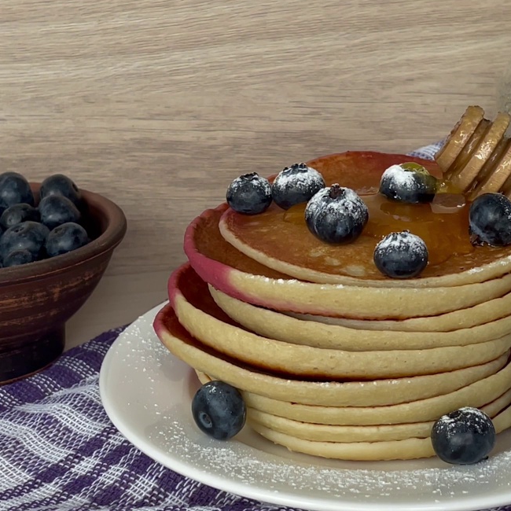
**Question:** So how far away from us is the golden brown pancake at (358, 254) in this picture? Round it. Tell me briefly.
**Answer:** Around 15 inches.

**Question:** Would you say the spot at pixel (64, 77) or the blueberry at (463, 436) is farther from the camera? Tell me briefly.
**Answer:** The spot at pixel (64, 77), by depth.

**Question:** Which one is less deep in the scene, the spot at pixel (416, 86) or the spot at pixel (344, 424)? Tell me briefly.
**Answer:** the spot at pixel (344, 424)

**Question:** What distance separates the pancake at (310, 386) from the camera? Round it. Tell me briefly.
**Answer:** I'd say 15 inches.

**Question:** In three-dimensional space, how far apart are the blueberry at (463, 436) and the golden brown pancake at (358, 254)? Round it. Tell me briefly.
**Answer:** I get 2 inches.

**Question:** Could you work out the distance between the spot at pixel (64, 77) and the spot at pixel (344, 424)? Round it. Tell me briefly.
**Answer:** I'd say 9 inches.

